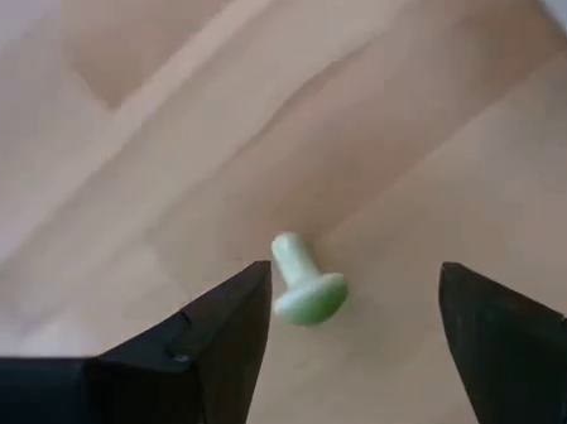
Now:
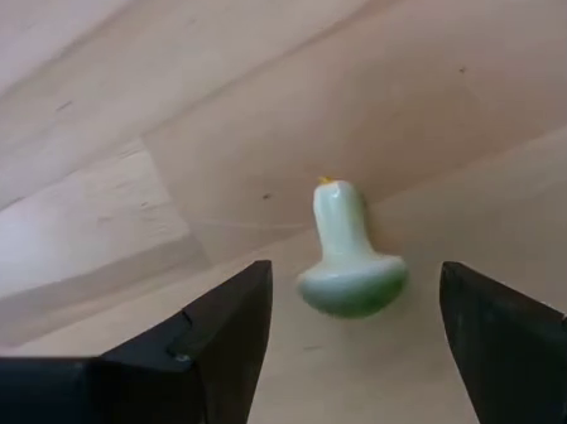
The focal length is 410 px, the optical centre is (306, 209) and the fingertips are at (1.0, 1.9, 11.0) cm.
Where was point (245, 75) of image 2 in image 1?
[206, 178]
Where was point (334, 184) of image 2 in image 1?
[283, 235]
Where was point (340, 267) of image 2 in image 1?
[297, 289]
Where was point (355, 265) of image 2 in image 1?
[306, 285]
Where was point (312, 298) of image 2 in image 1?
[283, 316]
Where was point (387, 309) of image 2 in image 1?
[336, 315]
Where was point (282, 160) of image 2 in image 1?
[245, 229]
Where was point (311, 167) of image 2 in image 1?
[266, 228]
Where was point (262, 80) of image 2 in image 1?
[218, 178]
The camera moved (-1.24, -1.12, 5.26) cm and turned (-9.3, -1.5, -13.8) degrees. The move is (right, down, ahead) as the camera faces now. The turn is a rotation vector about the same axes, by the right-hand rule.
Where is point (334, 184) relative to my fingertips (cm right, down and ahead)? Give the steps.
In image 1: (283, 235)
Lens distortion: small
With the camera's turn undone = (283, 235) rotated by (9.3, 1.5, 13.8) degrees = (296, 164)
Parallax in x = 296 - 334 = -38 px
Pixels from centre = 296 - 306 = -10 px
Depth = (focal length * move right - pixels from centre * move ahead) / parallax = (410 * (-1.24) - (-10) * 5.26) / (-38) = (-508.4 - (-52.6)) / (-38) = -455.8 / (-38) = 12.0 cm
Right of the camera = (x - centre x) * depth / focal length = (334 - 306) * 12.0 / 410 = 0.8 cm
Down from the camera = (y - centre y) * depth / focal length = (184 - 209) * 12.0 / 410 = -0.7 cm
Offset = (right, down, depth) - fingertips = (0.8, -0.7, 12.0) - (1.0, 1.9, 11.0) = (-0.2, -2.6, 1.0) cm
Would closing now pinch that exact spot? no
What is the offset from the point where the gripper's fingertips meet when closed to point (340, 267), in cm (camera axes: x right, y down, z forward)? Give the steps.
In image 1: (297, 289)
Lens distortion: small
With the camera's turn undone = (297, 289) rotated by (9.3, 1.5, 13.8) degrees = (297, 219)
Parallax in y = 219 - 267 = -48 px
Pixels from centre = 219 - 209 = 10 px
Depth = (focal length * move down - pixels from centre * move ahead) / parallax = (410 * (-1.12) - 10 * 5.26) / (-48) = (-459.2 - 52.6) / (-48) = -511.8 / (-48) = 10.7 cm
Right of the camera = (x - centre x) * depth / focal length = (340 - 306) * 10.7 / 410 = 0.9 cm
Down from the camera = (y - centre y) * depth / focal length = (267 - 209) * 10.7 / 410 = 1.5 cm
Offset = (right, down, depth) - fingertips = (0.9, 1.5, 10.7) - (1.0, 1.9, 11.0) = (-0.1, -0.4, -0.3) cm
Would closing now pinch that exact spot? yes
